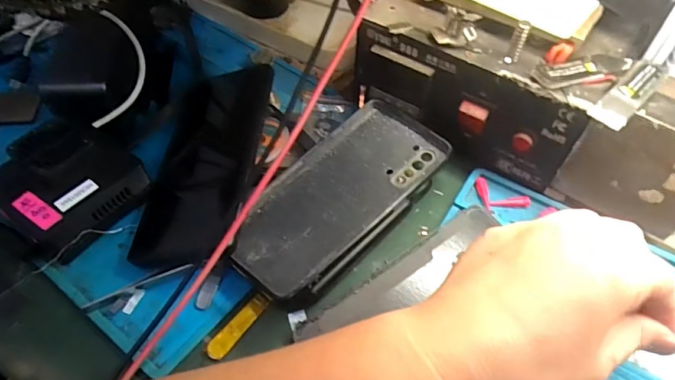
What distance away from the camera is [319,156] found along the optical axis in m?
0.329

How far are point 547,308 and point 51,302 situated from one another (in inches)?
10.59

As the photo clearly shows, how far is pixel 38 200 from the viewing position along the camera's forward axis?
11.22 inches

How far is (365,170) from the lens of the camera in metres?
0.321

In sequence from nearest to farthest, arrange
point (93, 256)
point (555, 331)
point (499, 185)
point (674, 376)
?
point (555, 331), point (674, 376), point (93, 256), point (499, 185)

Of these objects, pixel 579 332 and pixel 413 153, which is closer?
pixel 579 332

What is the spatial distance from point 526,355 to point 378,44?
0.224m

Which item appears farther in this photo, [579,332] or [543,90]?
[543,90]

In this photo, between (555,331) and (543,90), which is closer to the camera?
(555,331)

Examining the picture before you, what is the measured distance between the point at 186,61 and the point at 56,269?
0.679ft

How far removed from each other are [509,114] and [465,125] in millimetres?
33

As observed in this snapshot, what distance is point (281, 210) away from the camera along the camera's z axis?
30.7 centimetres

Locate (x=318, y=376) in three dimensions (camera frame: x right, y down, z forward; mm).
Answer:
(-8, 75, 187)

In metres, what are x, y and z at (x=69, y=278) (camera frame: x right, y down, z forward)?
(-0.165, 0.054, 0.286)

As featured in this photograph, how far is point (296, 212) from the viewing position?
11.98 inches

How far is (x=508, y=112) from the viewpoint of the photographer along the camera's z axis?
0.301 m

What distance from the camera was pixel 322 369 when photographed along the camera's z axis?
18.9 centimetres

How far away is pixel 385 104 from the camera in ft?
1.140

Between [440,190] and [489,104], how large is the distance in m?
0.070

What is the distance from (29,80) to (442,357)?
1.282ft

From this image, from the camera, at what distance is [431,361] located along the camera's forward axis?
18.2 cm

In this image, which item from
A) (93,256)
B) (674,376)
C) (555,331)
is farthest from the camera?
(93,256)

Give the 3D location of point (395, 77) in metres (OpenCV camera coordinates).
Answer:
(0.042, -0.081, 0.335)
